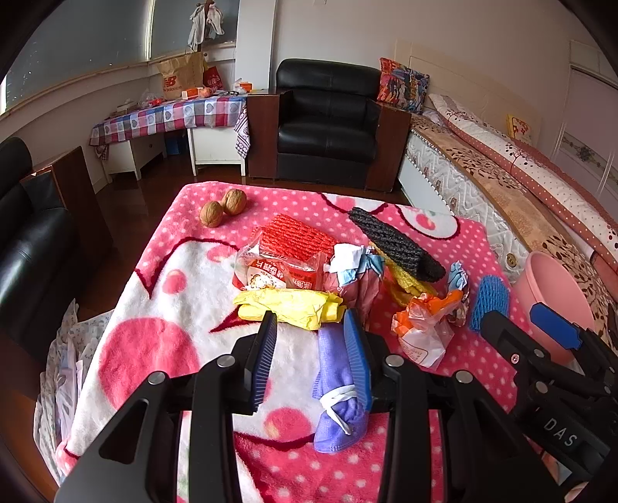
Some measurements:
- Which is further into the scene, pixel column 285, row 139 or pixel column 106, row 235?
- Pixel column 285, row 139.
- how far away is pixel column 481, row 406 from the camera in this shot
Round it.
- About 5 cm.
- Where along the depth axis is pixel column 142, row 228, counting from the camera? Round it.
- About 104 cm.
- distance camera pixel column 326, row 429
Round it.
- About 13 cm.
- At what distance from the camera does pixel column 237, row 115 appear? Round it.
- About 115 cm.
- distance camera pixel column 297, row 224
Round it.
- About 29 cm.
